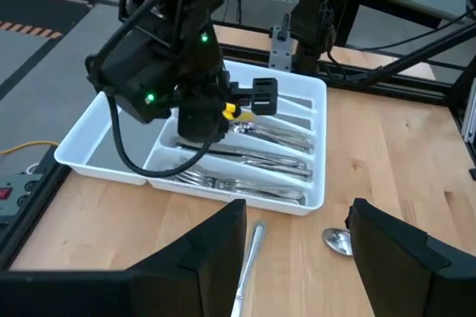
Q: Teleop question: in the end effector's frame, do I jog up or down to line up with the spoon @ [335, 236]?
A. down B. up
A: A.
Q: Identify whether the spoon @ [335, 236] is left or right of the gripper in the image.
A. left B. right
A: B.
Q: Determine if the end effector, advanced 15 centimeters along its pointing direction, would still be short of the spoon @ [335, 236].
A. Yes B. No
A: A.
